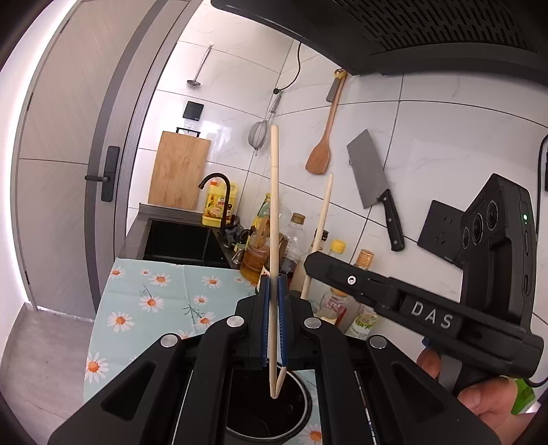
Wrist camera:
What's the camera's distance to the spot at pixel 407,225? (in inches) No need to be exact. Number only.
14

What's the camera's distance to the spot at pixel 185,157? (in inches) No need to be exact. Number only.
36

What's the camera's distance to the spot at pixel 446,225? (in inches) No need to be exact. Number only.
11

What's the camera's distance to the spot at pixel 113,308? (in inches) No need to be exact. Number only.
13

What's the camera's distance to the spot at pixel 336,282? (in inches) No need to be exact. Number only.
5

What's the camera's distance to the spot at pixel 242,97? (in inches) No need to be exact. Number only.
37

